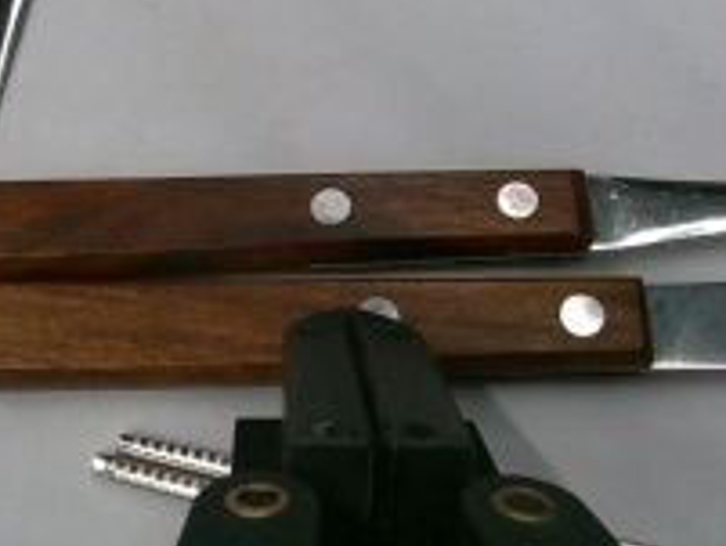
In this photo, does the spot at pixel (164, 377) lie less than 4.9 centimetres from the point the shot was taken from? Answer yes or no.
No

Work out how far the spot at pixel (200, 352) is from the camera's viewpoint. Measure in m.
The depth is 0.106 metres.

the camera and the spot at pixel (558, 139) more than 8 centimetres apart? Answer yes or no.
Yes

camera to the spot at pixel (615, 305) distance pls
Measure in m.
Somewhere near 0.111 metres.

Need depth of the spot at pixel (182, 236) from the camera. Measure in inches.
It's about 4.4 inches away.

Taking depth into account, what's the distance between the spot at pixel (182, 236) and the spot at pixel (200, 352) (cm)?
~1.8 centimetres

